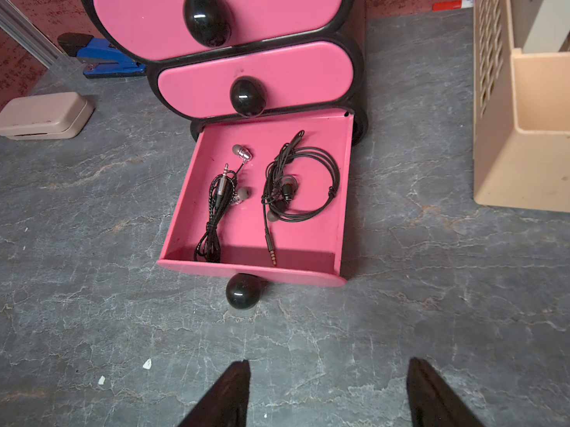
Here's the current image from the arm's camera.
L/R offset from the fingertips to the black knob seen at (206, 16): Left 3.0 inches.
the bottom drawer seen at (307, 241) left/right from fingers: Left 0.7 inches.
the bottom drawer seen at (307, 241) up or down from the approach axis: Down.
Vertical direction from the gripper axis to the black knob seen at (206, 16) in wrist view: Up.
